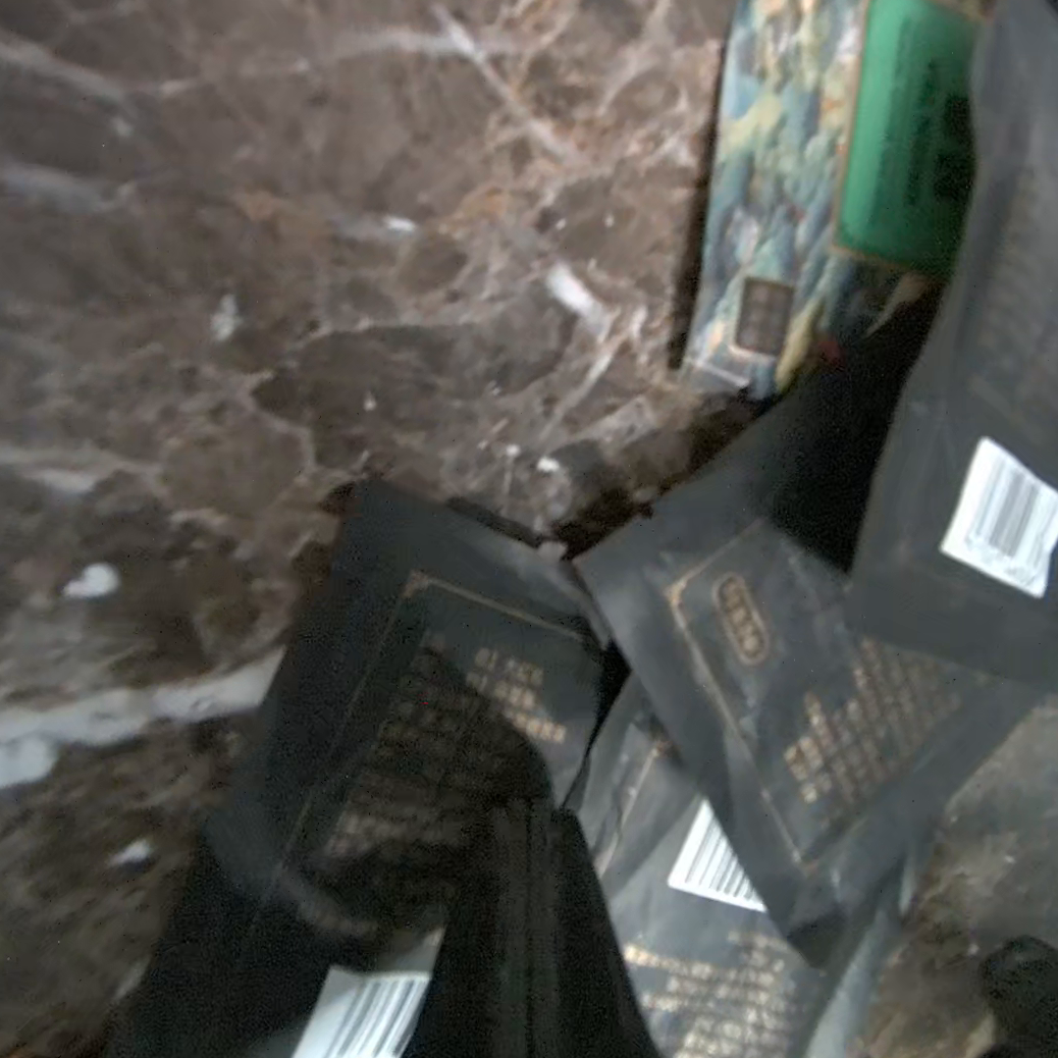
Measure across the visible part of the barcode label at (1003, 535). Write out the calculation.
Physical size ≈ 1.6 cm
Endpoints: (989, 575), (1028, 468)
Size in pixels = √((1028 − 989)² + (575 − 468)²) = 114 px
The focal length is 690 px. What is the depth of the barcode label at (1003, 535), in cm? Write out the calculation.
Distance from the camera = focal length × physical size / size in pixels = 690 × 1.6 / 114 = 9.7 cm
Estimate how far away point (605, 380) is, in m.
0.095
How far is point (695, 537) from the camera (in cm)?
9.5
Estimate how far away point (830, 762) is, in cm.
10.8
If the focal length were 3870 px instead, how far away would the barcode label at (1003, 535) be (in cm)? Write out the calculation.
Distance from the camera = focal length × physical size / size in pixels = 3870 × 1.6 / 114 = 54.3 cm
